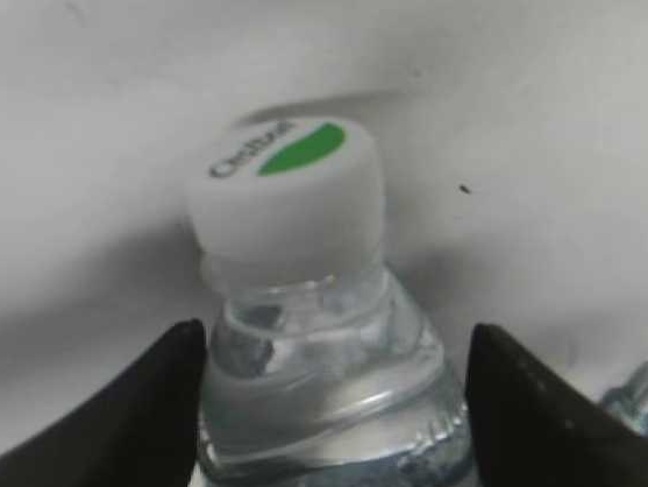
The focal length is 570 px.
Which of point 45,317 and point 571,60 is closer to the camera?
point 571,60

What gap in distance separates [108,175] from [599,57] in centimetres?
10.0

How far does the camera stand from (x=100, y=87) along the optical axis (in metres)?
0.111

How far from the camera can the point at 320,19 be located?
10.3 centimetres

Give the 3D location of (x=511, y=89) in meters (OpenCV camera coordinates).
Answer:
(0.036, -0.029, 0.108)

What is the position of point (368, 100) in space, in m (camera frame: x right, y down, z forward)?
(0.009, -0.028, 0.110)

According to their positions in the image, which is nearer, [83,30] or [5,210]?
[83,30]

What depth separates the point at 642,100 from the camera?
0.109 m

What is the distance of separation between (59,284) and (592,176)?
12.1 centimetres

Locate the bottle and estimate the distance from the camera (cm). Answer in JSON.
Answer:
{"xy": [324, 350], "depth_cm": 10.2}

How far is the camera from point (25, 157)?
120 mm

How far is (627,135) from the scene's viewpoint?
0.112 metres

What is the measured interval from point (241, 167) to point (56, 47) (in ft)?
0.138

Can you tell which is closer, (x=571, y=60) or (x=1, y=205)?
(x=571, y=60)

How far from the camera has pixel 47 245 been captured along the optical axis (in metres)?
0.131

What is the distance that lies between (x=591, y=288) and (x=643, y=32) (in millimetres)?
57

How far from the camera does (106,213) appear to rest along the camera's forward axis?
0.413ft

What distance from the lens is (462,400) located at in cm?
11.5
